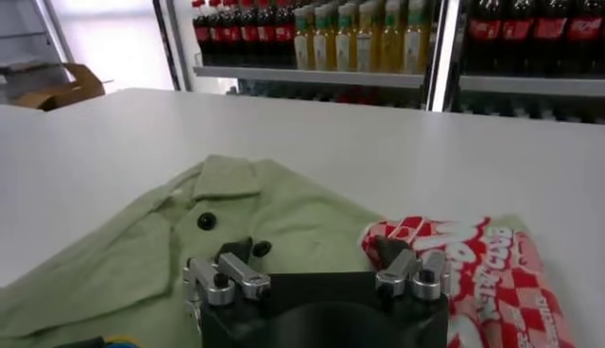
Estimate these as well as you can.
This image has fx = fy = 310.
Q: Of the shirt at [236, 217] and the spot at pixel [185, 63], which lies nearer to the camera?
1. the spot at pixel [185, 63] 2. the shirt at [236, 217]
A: 2
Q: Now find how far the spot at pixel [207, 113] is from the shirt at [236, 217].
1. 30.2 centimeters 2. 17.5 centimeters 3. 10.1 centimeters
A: 1
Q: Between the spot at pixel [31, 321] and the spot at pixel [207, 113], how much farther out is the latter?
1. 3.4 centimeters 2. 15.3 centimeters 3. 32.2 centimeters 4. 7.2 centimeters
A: 3
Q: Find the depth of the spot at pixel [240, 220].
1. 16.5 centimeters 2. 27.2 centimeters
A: 2
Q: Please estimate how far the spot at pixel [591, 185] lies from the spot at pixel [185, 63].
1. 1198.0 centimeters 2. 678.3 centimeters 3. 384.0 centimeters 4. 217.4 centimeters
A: 4
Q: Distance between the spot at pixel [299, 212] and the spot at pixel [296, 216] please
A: 0.6 centimeters.
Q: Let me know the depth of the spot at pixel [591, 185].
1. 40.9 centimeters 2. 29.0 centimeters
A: 2
